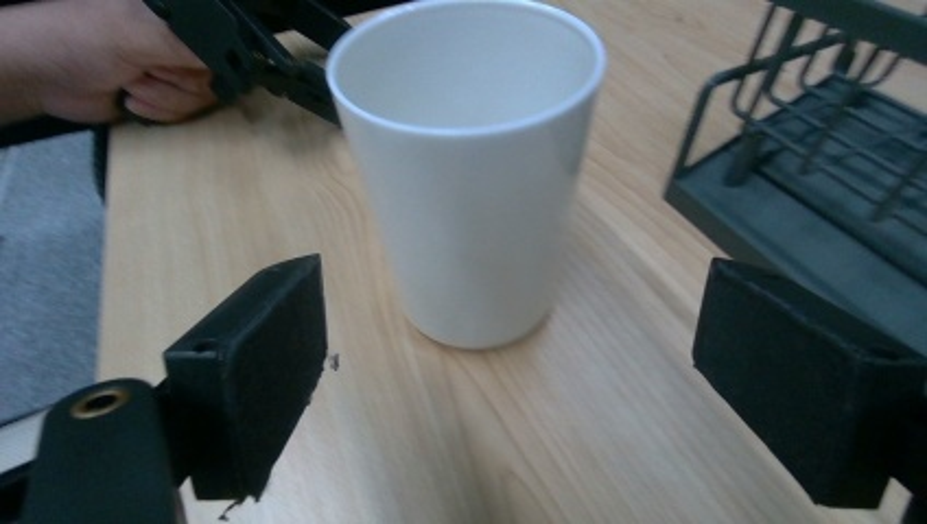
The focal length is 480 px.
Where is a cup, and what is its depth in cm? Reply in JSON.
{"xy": [471, 173], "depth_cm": 11.0}
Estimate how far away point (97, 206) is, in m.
1.186
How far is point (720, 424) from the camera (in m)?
0.159
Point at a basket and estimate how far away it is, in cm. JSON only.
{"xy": [807, 186], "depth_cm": 19.5}
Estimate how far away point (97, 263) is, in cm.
106.0
